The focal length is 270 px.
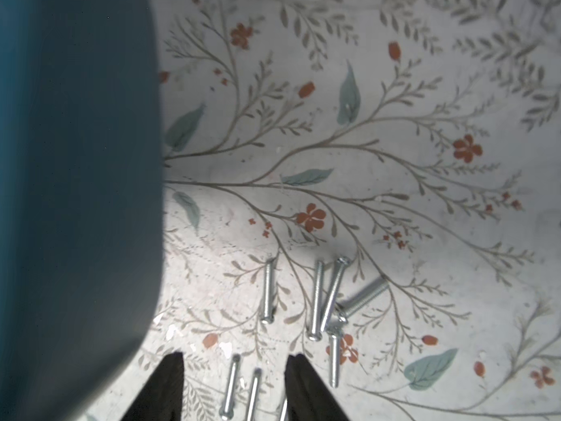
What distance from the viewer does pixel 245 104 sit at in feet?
0.522

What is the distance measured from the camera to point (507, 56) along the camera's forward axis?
16.7 cm

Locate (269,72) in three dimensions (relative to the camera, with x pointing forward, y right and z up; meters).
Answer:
(0.159, -0.008, 0.074)

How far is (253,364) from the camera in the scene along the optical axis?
0.168 m

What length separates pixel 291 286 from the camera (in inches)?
6.58

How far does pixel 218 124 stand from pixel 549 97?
17.9 centimetres

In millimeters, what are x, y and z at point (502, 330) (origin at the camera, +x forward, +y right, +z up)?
(176, 123, -64)

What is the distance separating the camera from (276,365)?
0.169 metres

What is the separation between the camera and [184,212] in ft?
0.527

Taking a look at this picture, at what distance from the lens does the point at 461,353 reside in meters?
0.175

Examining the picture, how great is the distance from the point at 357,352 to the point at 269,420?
0.068 metres

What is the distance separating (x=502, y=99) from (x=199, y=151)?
16.9cm

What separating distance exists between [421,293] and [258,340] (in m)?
0.099

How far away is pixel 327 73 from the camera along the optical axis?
0.161 m
